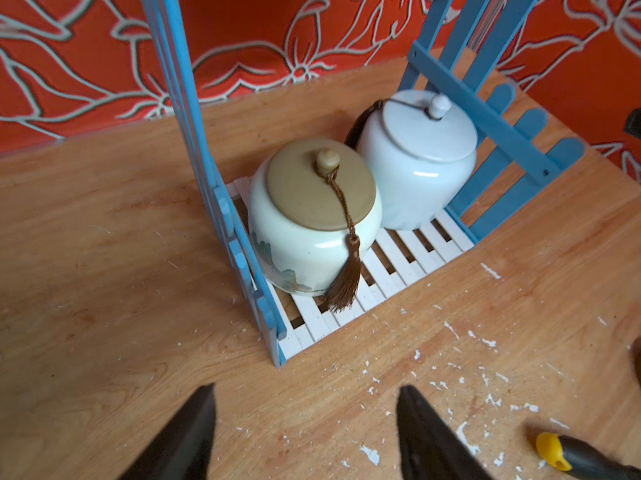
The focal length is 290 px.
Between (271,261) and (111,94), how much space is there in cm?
33.9

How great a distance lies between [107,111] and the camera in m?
0.39

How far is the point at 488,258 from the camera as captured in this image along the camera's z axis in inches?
15.85

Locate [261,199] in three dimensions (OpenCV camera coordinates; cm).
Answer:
(-5.0, -3.3, 24.4)

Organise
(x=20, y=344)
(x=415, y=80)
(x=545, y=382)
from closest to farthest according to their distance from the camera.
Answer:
(x=20, y=344) < (x=545, y=382) < (x=415, y=80)

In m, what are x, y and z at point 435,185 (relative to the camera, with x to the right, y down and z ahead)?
(0.113, -0.052, 0.297)

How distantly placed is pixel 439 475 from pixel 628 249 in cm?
57.4

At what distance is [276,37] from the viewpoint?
0.46 m

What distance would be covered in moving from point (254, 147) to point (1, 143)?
32.5 cm

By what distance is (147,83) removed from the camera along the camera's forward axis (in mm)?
395

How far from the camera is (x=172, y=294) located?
30.2cm

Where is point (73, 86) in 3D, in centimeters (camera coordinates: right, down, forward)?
(-31.8, -18.5, 34.9)

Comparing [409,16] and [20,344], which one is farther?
[409,16]

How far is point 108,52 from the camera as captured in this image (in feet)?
1.13

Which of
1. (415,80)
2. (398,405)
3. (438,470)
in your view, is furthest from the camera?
(415,80)

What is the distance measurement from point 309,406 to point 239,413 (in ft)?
0.21

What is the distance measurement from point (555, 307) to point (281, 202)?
1.217 ft

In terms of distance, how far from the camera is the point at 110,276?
29.8 cm

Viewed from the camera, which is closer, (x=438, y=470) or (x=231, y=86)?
(x=438, y=470)

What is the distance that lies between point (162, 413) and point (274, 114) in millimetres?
400

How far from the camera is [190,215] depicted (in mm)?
350

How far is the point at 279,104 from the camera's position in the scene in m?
0.48

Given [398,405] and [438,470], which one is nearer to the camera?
[438,470]
